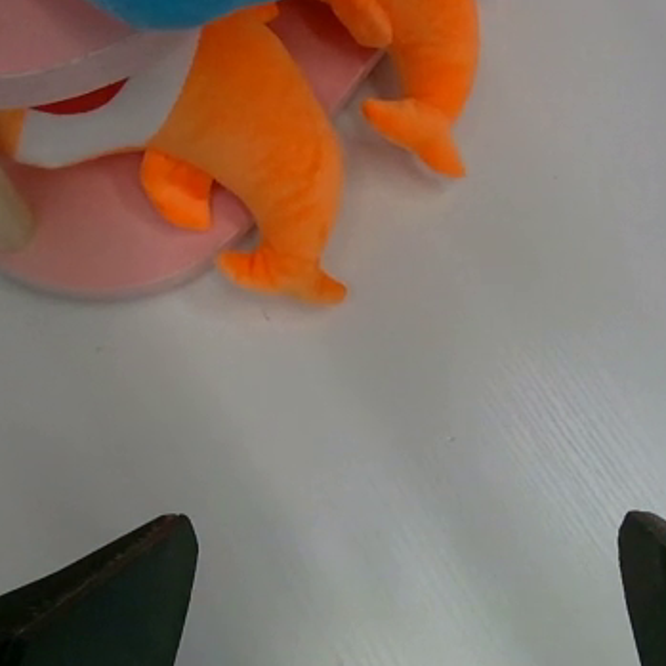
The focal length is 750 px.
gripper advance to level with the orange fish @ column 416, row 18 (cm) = 30.2
